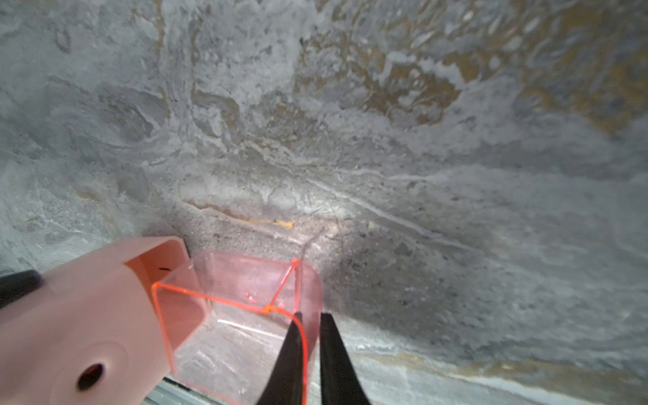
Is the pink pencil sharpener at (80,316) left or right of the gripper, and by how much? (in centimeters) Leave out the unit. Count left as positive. 8.6
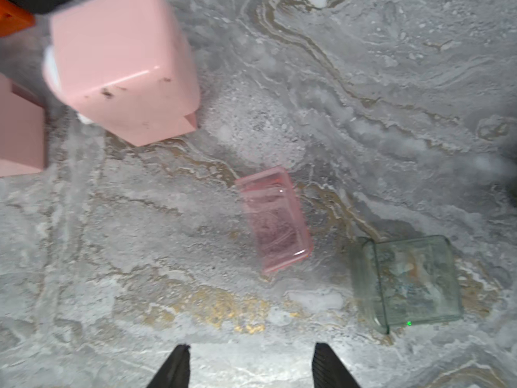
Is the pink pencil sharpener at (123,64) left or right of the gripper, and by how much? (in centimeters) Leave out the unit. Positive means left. 6.9
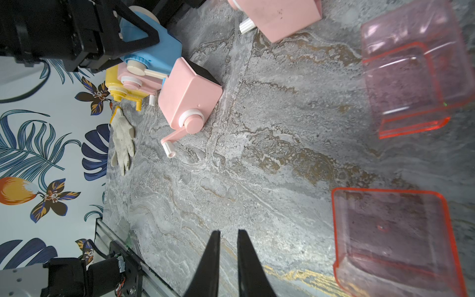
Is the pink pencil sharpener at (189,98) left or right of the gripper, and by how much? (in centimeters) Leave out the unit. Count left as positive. 5.4
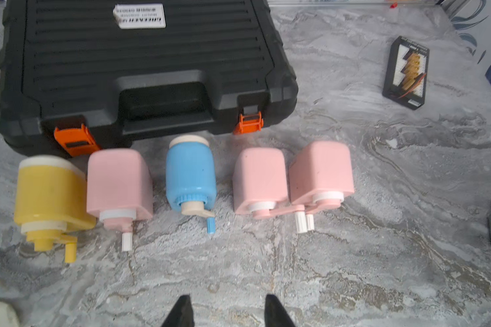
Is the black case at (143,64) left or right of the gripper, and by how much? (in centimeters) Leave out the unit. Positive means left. 10.6
